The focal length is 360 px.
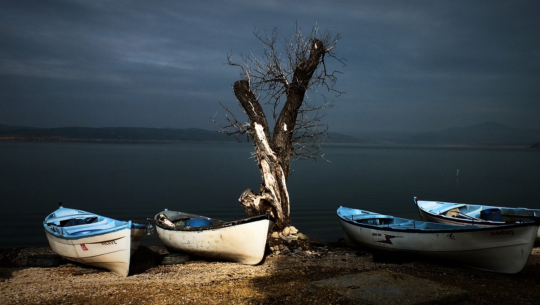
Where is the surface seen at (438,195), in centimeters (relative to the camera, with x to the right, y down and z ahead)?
(1219, 314, 2597)

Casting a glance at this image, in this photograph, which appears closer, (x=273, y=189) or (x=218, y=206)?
(x=273, y=189)

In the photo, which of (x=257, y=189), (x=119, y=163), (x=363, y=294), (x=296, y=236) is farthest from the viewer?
(x=119, y=163)

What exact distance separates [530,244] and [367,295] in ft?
14.2

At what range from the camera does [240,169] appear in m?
45.1

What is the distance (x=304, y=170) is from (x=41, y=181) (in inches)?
1128

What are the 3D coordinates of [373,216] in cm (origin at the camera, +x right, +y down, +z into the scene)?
(337, 207, 1166)

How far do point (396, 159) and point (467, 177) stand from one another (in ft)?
118

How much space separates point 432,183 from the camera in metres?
33.4

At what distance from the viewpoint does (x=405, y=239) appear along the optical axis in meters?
9.07

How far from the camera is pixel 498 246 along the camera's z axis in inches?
315

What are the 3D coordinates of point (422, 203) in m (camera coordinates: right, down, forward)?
(5.64, 1.88, 13.23)

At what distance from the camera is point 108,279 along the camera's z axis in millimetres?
7827

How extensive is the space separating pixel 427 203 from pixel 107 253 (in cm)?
1081

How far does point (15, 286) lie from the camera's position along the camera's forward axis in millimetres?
7239

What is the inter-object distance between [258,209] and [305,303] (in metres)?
4.86

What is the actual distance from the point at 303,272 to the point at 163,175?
3104 cm

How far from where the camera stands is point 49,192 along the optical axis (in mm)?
24585

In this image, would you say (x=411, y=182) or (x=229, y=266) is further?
(x=411, y=182)

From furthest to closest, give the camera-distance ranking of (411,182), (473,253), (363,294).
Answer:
(411,182) → (473,253) → (363,294)

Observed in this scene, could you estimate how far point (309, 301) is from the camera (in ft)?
20.1

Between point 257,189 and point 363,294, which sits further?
point 257,189

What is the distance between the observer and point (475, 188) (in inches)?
1192
